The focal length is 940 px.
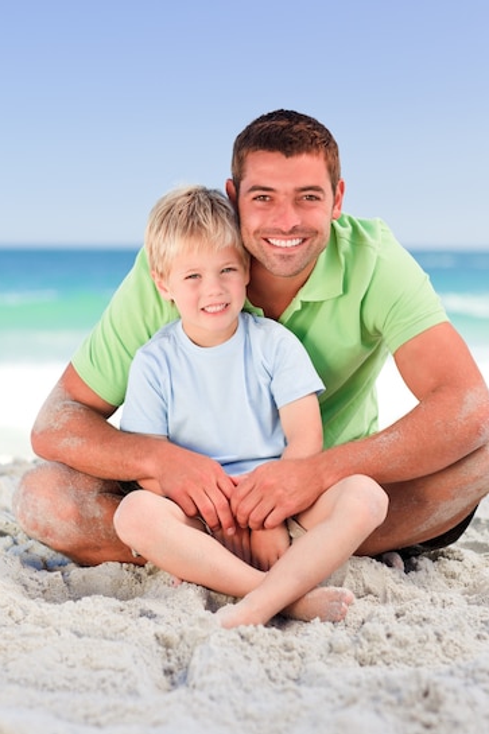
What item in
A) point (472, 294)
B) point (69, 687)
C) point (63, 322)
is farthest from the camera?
point (472, 294)

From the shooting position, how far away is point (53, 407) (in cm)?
304

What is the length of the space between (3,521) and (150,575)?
98 centimetres

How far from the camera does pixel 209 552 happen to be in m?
2.49

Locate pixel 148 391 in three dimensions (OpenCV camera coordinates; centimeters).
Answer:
(-28, 7, 277)

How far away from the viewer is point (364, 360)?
3119 millimetres

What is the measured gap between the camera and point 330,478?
2.60 m

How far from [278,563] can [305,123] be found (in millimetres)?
1336

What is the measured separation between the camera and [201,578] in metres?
2.52

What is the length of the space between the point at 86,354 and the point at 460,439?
122 centimetres

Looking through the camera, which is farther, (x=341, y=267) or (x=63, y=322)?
(x=63, y=322)

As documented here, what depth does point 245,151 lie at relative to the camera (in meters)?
2.90

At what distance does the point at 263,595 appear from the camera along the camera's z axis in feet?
7.70

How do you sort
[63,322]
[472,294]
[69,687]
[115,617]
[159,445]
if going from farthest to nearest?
1. [472,294]
2. [63,322]
3. [159,445]
4. [115,617]
5. [69,687]

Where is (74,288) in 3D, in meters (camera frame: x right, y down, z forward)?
(-3.88, -1.78, 21.39)

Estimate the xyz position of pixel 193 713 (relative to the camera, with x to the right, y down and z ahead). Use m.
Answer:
(-0.10, 0.66, 1.80)

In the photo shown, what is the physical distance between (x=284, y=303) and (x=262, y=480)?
2.15ft

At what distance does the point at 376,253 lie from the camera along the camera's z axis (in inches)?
116

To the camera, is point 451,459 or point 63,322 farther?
point 63,322

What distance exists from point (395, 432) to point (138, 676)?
1.07 metres

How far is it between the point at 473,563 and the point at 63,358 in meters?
9.34

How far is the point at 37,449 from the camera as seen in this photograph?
3016 mm

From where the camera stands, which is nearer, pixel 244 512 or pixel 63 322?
pixel 244 512
